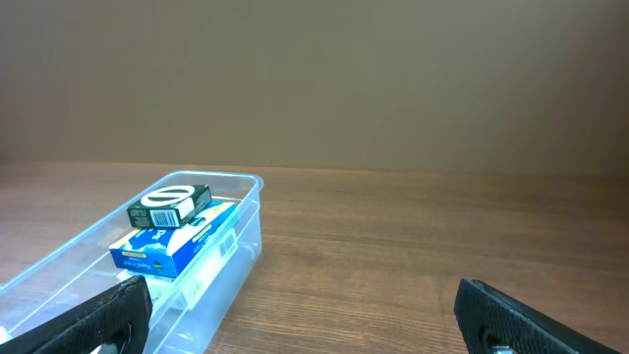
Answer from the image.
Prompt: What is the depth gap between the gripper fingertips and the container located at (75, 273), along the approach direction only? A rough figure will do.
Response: Approx. 0.15 m

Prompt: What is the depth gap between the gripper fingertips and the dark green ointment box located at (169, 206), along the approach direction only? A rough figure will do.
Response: Approx. 0.22 m

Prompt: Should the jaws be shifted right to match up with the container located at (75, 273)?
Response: No

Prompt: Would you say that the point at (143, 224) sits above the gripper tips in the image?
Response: Yes

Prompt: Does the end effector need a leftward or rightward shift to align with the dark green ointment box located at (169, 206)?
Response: Left

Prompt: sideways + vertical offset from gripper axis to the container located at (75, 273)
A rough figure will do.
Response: Left: 0.22 m and down: 0.13 m

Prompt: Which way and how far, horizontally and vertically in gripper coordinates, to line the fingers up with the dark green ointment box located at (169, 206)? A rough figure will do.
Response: Left: 0.15 m and down: 0.09 m

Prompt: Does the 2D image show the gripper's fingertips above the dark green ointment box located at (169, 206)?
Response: No

